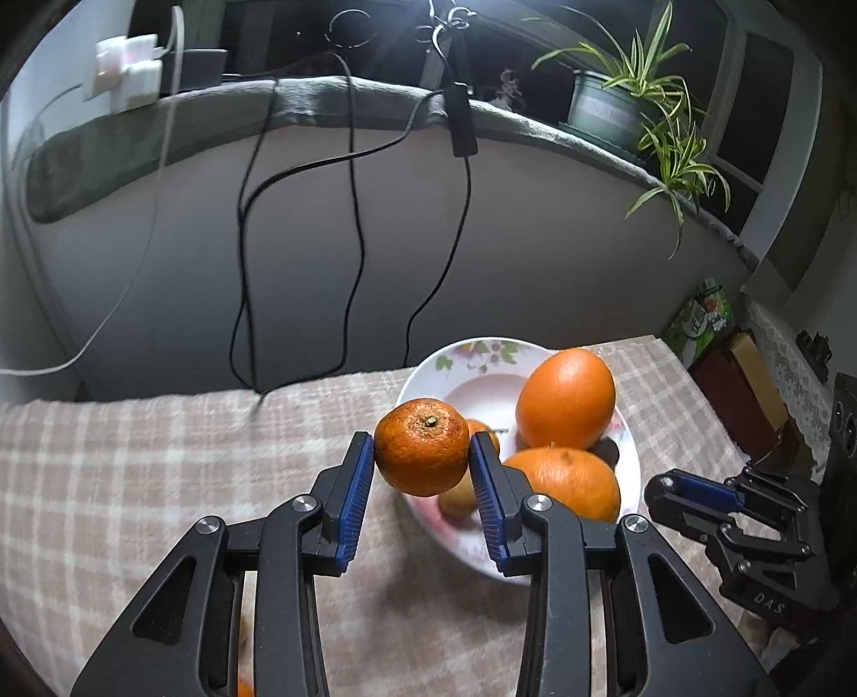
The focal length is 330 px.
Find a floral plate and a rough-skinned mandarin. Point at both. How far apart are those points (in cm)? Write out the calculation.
Floral plate: at (472, 353), depth ≈ 23.8 cm
Rough-skinned mandarin: at (421, 447), depth ≈ 11.0 cm
Offset in the image plane ≈ 5.0 cm
Depth offset = 23.8 - 11.0 = 12.8 cm
Distance = √(offset in the image plane² + depth offset²) = √(5.0² + 12.8²) = 13.7 cm
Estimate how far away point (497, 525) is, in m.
0.073
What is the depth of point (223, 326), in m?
0.315
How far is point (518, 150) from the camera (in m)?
0.275
